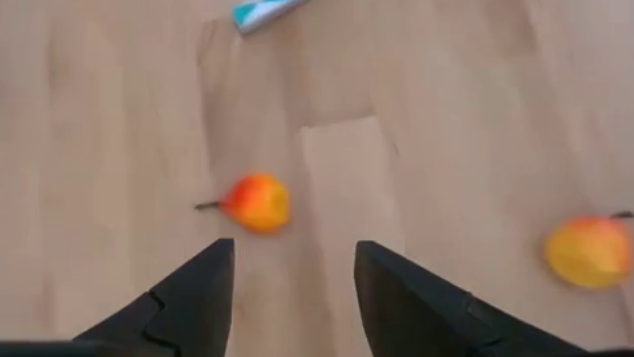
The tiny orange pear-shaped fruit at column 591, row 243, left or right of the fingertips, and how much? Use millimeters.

Approximately 131 millimeters to the right.

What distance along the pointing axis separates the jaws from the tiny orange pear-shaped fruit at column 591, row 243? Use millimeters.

That'd be 68 millimeters.

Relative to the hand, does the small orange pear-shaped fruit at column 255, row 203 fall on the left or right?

Left, I think.

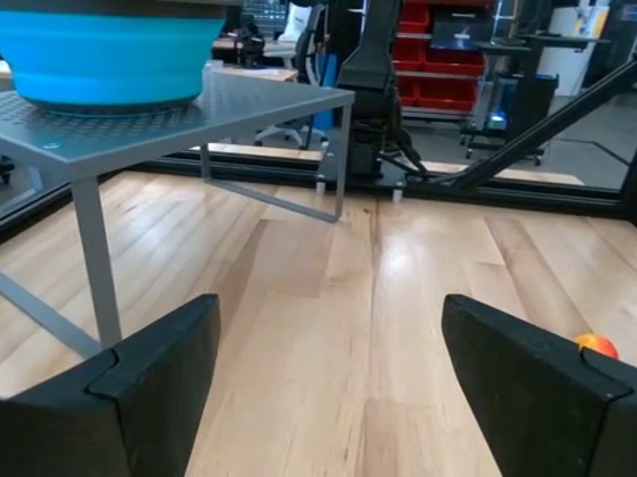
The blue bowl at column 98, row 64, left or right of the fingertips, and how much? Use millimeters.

Approximately 138 millimeters to the left.

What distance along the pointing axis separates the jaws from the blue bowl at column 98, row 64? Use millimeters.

That'd be 201 millimeters.

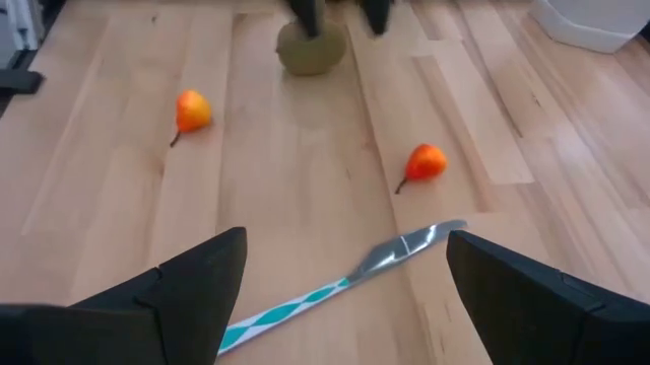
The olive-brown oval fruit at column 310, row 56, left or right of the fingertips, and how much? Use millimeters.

Approximately 23 millimeters to the left.

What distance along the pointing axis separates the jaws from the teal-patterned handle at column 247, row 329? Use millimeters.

That'd be 63 millimeters.

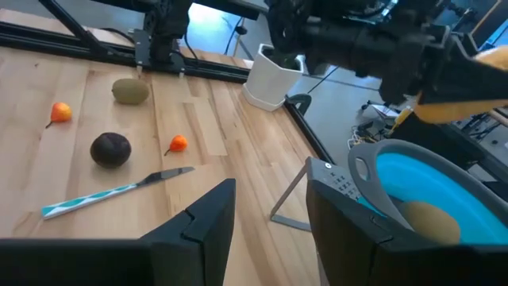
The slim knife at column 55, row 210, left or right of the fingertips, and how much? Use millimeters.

Approximately 269 millimeters to the left.

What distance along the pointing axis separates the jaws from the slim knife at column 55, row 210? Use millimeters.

That'd be 187 millimeters.

